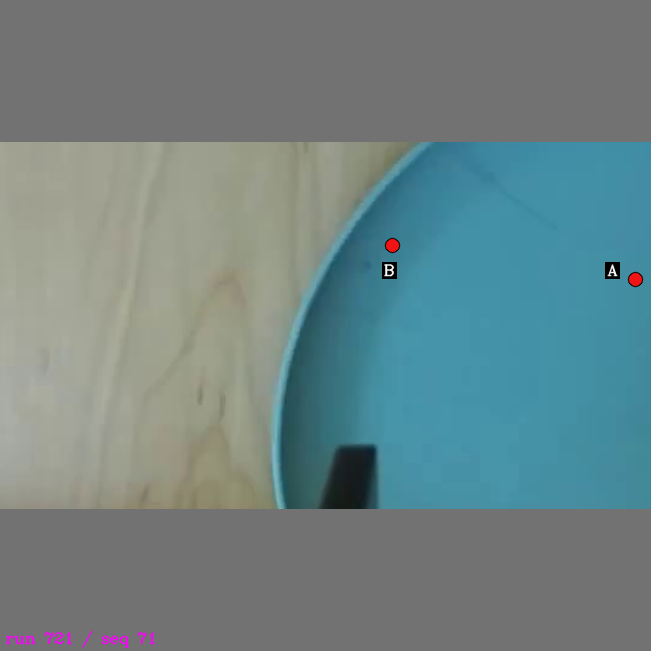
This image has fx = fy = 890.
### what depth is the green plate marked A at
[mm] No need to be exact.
The depth is 285mm.

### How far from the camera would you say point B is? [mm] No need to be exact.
About 276mm from the camera.

